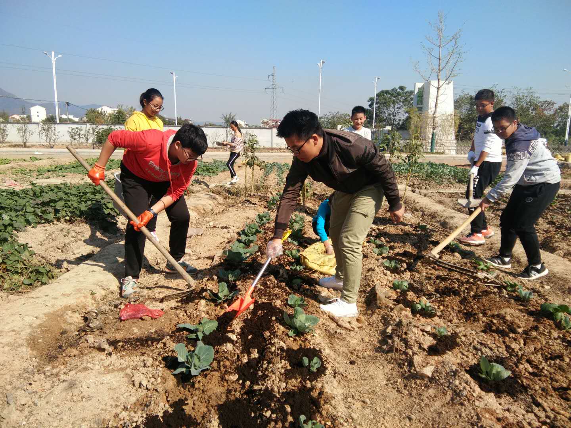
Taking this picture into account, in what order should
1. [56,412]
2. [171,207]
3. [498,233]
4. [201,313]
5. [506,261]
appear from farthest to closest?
[498,233], [506,261], [171,207], [201,313], [56,412]

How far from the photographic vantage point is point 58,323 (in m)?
2.72

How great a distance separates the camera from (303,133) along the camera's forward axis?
7.66 feet

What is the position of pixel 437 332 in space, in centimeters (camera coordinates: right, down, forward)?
(113, 88, 267)

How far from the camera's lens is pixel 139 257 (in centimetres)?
338

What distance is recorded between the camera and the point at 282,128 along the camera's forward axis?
234 centimetres

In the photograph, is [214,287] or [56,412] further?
[214,287]

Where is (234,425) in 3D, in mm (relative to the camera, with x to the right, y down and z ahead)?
(-271, 1119, 1906)

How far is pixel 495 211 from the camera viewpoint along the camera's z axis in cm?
710

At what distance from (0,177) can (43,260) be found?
7.12 metres

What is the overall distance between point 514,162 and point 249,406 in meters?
3.48

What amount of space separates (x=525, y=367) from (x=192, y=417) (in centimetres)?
211

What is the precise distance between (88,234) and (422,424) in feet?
15.5

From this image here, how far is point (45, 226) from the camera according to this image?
496 centimetres

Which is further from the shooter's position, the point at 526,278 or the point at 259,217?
the point at 259,217

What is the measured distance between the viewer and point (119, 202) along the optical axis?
3021 millimetres

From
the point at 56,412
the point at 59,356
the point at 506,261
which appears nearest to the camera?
the point at 56,412

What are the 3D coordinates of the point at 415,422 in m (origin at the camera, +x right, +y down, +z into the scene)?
(0.70, 1.13, 1.96)

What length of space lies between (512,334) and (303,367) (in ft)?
5.48

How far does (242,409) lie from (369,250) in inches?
123

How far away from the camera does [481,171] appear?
5.07 m

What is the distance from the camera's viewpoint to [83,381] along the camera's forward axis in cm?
211

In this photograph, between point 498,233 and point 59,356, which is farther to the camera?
point 498,233
